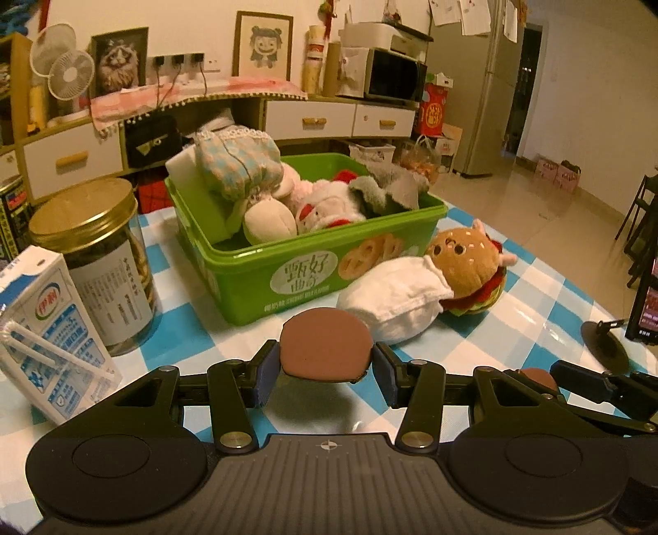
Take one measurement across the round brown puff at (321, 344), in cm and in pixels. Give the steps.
Real span ≈ 4.4 cm
Opposite edges: (279, 341), (372, 348)
Span in the image = sqrt((372 - 279)^2 + (348 - 341)^2) = 93 px
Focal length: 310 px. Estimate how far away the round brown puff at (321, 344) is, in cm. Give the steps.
Depth = focal length * real span / span in the image = 310 * 4.4 / 93 = 14.7 cm
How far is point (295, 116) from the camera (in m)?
1.142
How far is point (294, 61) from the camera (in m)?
1.243
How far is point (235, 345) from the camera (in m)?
0.214
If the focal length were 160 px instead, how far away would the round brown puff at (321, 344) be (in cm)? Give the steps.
Depth = focal length * real span / span in the image = 160 * 4.4 / 93 = 7.6 cm
